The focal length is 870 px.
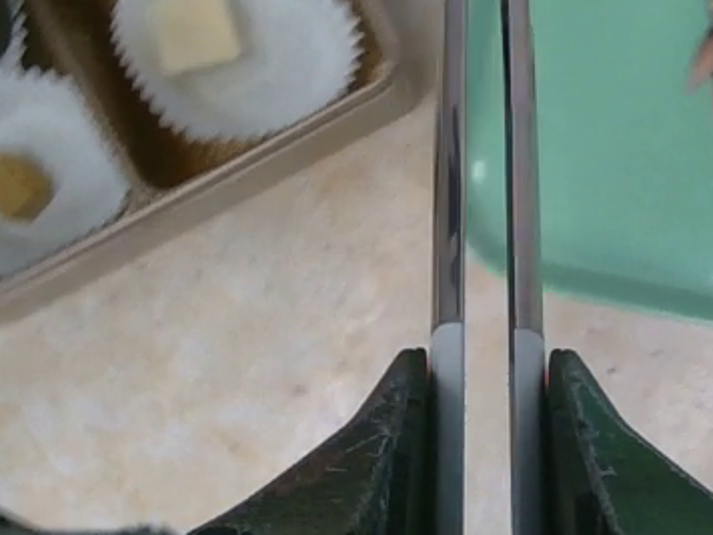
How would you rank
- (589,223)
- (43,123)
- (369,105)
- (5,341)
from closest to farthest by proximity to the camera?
1. (369,105)
2. (589,223)
3. (43,123)
4. (5,341)

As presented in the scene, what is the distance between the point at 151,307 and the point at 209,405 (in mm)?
44

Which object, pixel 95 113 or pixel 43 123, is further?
pixel 43 123

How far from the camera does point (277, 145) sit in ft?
0.941

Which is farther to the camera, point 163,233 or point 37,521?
point 37,521

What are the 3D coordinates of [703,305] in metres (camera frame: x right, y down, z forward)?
(0.128, 0.014, 0.304)

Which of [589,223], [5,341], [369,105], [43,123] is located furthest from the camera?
[5,341]

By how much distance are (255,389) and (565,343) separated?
0.121 meters

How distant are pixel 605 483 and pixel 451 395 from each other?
0.037m

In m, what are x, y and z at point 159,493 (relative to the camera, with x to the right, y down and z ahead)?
(-0.074, 0.088, 0.359)

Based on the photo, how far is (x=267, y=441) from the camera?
34.9cm

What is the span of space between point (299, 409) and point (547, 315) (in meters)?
0.103

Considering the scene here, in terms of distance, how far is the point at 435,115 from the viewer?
32.8 centimetres

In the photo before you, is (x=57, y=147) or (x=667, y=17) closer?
(x=667, y=17)

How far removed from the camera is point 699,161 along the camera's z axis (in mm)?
306

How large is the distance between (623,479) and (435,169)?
242mm

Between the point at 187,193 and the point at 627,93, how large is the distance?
160 mm

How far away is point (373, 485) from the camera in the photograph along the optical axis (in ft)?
0.288

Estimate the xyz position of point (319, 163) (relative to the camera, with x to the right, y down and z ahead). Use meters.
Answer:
(-0.013, -0.040, 0.338)

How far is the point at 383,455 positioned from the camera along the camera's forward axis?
96mm

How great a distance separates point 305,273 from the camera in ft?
1.122

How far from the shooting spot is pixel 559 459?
9.6 cm

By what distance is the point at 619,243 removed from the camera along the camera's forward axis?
0.314m
